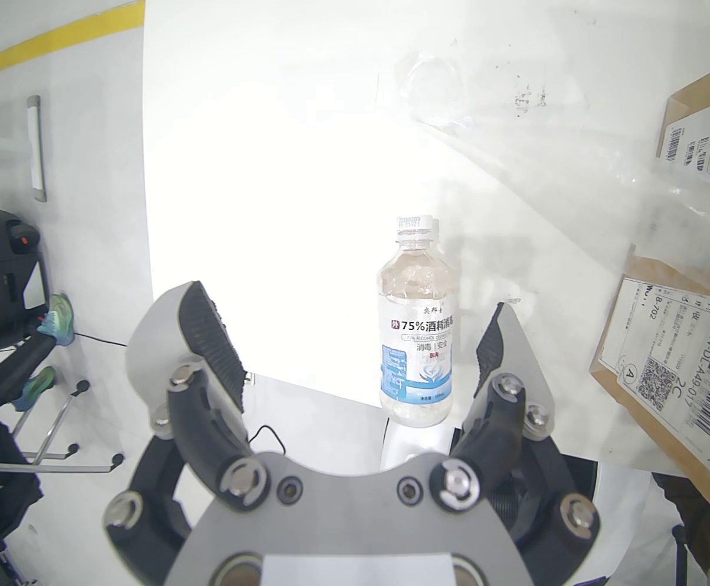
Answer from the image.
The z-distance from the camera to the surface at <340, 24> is 24.0 centimeters.
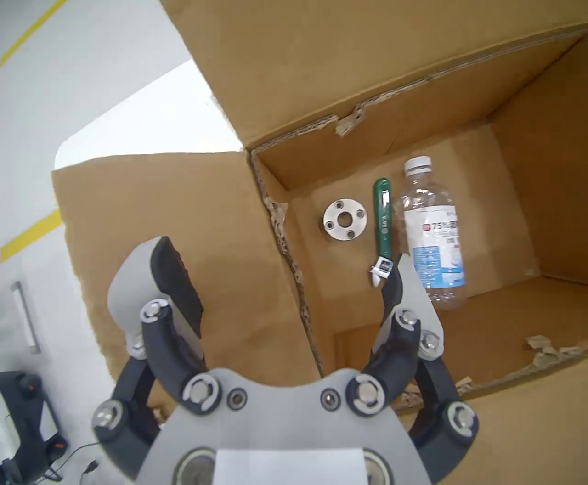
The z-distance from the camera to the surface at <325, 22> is 12.3 centimeters.
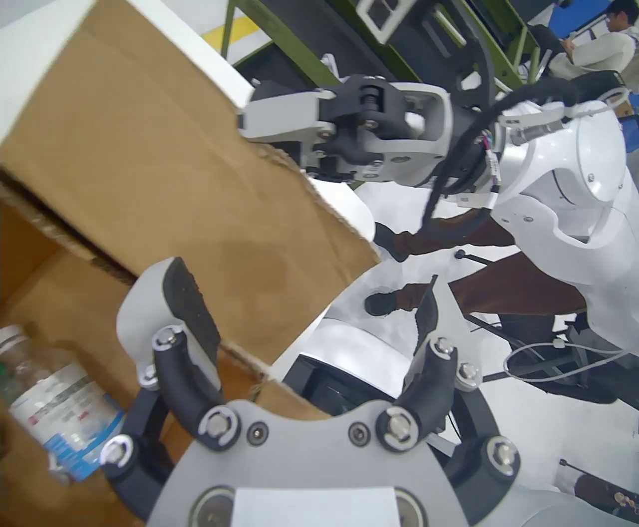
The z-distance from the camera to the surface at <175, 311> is 8.5 centimeters.
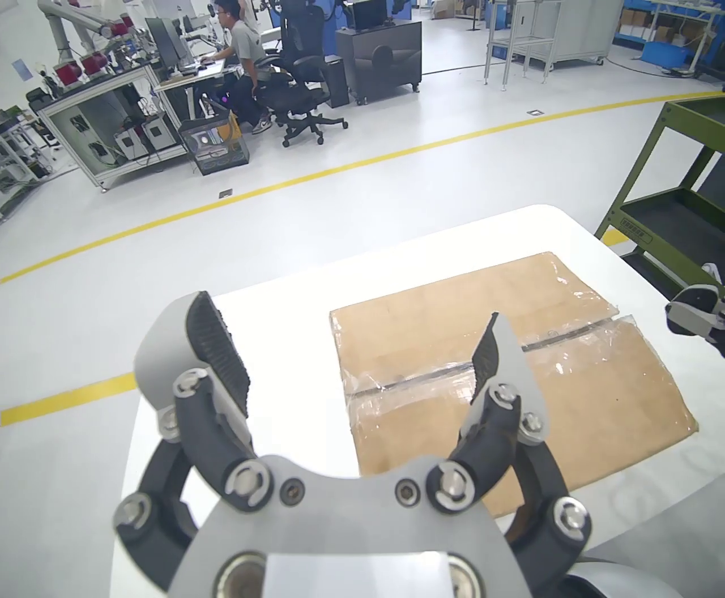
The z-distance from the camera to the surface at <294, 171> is 232.3 centimeters.
